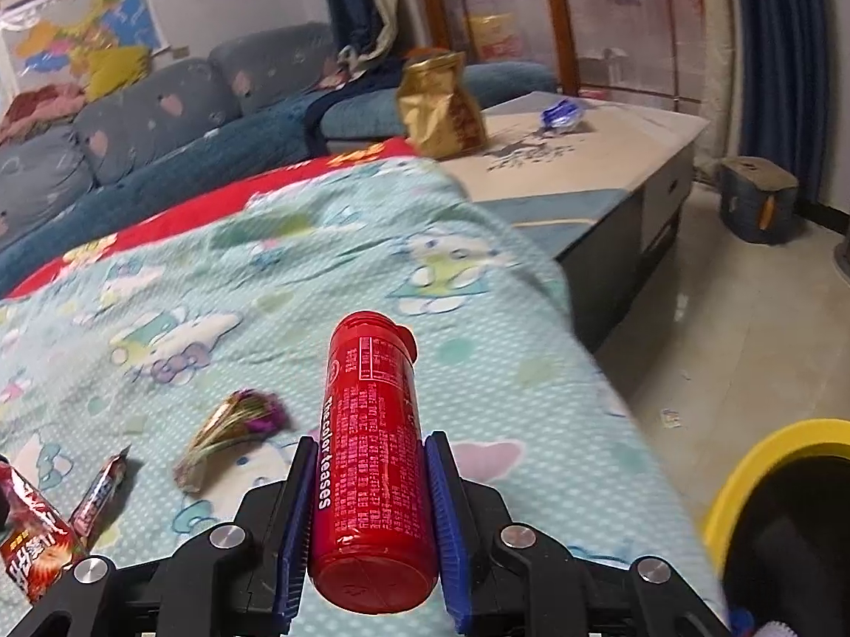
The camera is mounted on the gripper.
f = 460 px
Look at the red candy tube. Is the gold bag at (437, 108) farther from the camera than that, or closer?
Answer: farther
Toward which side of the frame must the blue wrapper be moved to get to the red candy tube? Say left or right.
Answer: left
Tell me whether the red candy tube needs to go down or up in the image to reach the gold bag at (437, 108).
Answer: up
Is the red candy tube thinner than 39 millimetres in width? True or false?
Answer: true
